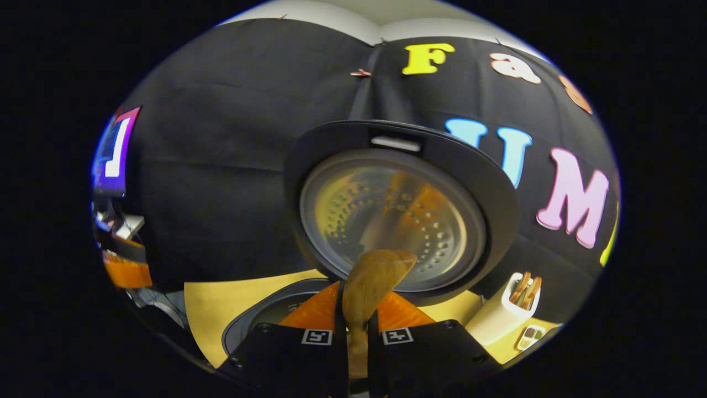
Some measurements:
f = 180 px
[request] If I'm looking through this camera, how far away is the surface at (501, 228)? Reply in plain English.
[reply] The surface at (501, 228) sits about 9.3 centimetres away.
[request] the depth at the surface at (462, 125)? Reply in plain English.
[reply] 53.7 centimetres, roughly.
[request] How far is the surface at (496, 184) located from the surface at (247, 155)? Reply in plain English.
[reply] The distance is about 93.5 centimetres.
[request] need distance the surface at (288, 319) to the surface at (501, 228)
Reply in plain English.
[reply] Just about 15.3 centimetres.
[request] How far off is the surface at (334, 113) from whoever took this picture? Reply in plain English.
[reply] That's 87.8 centimetres.
[request] If you stretched a string from the surface at (359, 157) straight to the surface at (334, 113), how long would it be? Reply in plain English.
[reply] Straight line: 92.8 centimetres.
[request] How much depth separates the surface at (496, 184) from the surface at (247, 155)? Reply in plain English.
[reply] By about 65.1 centimetres.
